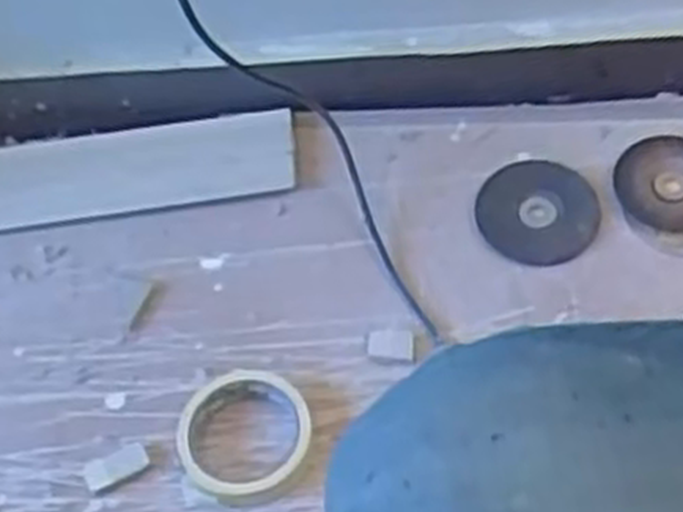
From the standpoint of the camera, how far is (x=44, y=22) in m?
0.949

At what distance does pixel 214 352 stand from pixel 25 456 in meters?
0.159

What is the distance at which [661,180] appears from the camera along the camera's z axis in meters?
0.917

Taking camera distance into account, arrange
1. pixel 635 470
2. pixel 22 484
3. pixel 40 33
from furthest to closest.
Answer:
1. pixel 40 33
2. pixel 22 484
3. pixel 635 470

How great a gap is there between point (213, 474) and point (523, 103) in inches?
16.52

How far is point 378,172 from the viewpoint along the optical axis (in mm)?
969

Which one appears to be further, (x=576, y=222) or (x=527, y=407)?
(x=576, y=222)

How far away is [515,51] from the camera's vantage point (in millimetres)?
924

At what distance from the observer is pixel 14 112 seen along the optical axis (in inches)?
40.32

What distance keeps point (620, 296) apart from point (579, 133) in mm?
158

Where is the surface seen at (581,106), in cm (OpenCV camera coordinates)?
(21.2, -13.2, 99.0)

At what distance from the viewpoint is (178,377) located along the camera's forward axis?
884 millimetres

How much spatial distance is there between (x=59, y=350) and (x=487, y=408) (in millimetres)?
647

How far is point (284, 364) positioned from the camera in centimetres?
88.1

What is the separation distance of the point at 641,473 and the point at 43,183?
2.477 feet

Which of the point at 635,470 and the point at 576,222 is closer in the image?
the point at 635,470

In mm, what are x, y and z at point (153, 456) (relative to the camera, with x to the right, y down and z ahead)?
(-139, 148, 848)

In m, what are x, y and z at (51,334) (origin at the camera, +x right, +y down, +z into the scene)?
(-0.231, 0.063, 0.922)

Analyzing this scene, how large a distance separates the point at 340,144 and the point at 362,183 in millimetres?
38

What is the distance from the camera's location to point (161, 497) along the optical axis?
0.833 meters

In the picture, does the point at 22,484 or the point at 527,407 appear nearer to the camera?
the point at 527,407

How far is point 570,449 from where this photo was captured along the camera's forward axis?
1.014ft

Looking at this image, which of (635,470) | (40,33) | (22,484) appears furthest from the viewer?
(40,33)
